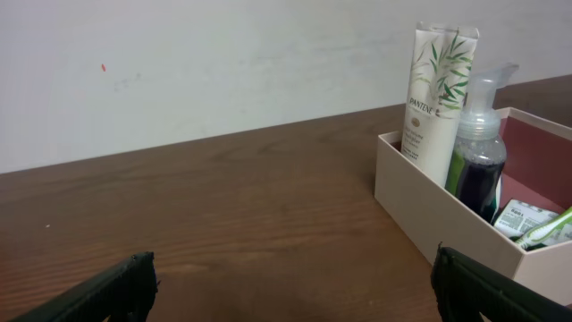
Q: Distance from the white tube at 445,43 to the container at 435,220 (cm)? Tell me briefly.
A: The straight-line distance between the container at 435,220 and the white tube at 445,43 is 15.4 cm.
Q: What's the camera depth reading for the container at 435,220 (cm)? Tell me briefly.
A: Looking through the camera, the container at 435,220 is about 26.3 cm away.
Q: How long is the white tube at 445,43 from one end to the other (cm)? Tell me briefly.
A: Physically, the white tube at 445,43 is about 12.6 cm in length.
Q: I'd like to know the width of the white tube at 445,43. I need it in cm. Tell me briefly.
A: The true width of the white tube at 445,43 is 5.0 cm.
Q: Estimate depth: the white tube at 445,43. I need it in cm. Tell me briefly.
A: The white tube at 445,43 has a depth from the camera of 24.0 cm.
